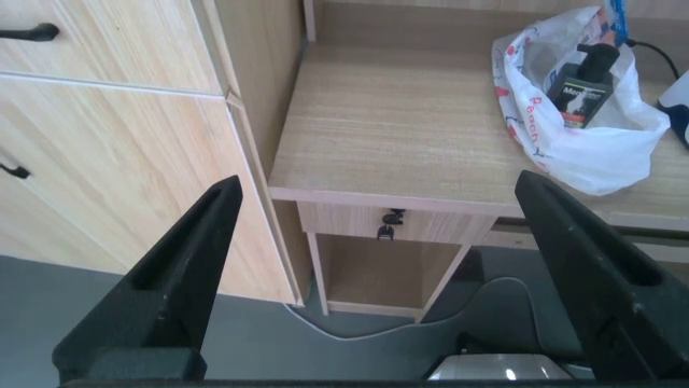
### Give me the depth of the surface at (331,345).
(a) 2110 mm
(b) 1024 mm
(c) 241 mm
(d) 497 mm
b

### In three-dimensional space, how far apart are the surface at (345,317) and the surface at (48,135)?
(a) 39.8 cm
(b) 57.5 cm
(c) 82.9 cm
c

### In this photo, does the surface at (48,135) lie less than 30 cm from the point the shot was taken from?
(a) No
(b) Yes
a

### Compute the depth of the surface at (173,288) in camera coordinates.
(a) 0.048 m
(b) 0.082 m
b

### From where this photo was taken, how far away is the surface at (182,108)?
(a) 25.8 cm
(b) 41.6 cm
b

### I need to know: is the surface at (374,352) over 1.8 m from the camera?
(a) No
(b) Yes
a

